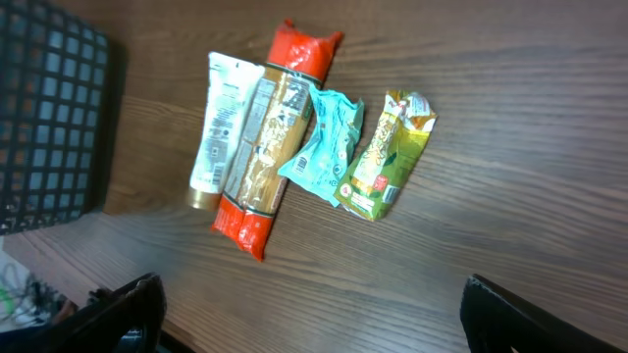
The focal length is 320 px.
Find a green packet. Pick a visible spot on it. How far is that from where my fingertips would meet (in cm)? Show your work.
Where the fingertips would meet: at (310, 291), depth ≈ 9.5 cm
Green packet: at (317, 166), depth ≈ 37.4 cm
Forward = object depth - fingertip depth = 37.4 - 9.5 = 27.9 cm
Right of the fingertips ≈ 0.8 cm
Down from the fingertips ≈ -4.5 cm
Total distance = √(forward² + right² + down²) = √(27.9² + 0.8² + (-4.5)²) = 28.3 cm
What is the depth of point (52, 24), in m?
0.47
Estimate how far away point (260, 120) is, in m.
0.40
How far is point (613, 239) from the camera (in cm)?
27.6
